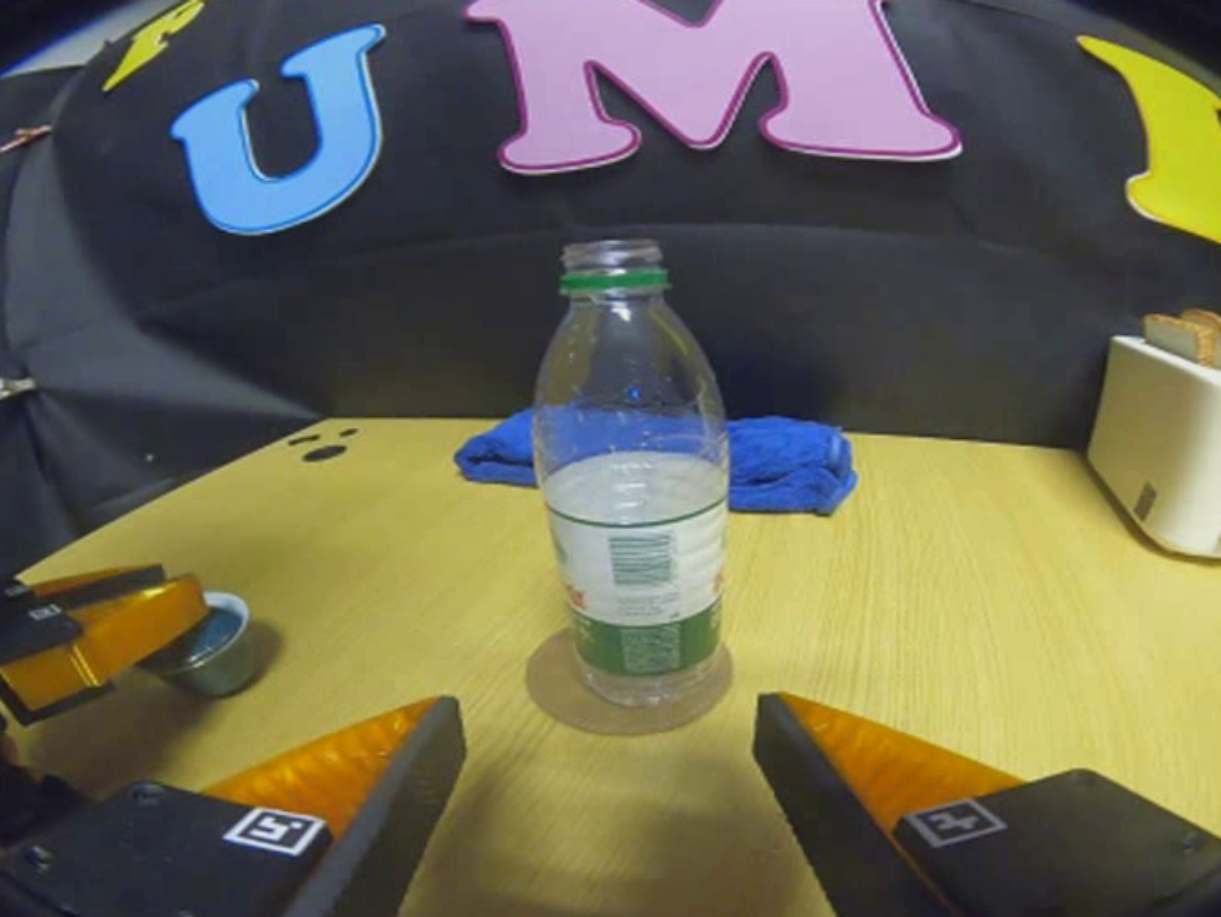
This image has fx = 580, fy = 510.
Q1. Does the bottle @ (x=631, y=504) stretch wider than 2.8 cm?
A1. Yes

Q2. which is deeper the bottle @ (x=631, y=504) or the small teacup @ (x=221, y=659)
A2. The small teacup

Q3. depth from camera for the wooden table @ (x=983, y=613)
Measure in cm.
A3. 28.2 cm

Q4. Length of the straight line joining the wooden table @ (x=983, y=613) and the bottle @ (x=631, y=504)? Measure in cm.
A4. 24.3 cm

